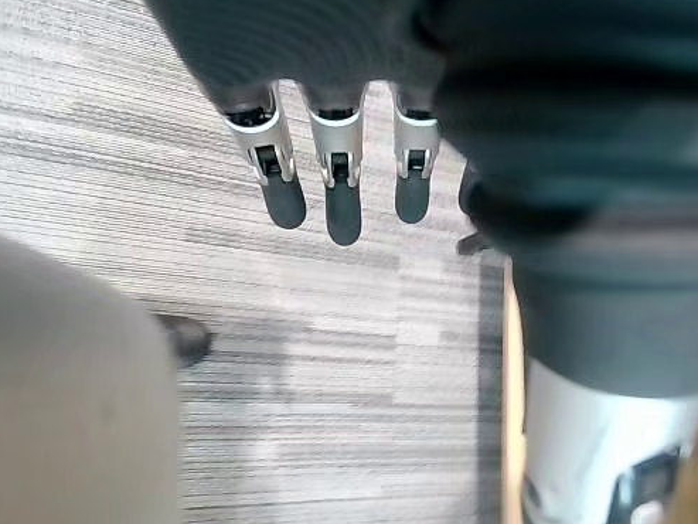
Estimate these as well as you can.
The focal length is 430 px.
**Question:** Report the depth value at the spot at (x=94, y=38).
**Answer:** about 57.2 centimeters

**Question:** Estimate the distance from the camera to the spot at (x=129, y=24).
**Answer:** about 59.0 centimeters

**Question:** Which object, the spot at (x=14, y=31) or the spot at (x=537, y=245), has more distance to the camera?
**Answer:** the spot at (x=14, y=31)

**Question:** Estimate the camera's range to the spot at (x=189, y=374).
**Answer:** about 53.1 centimeters

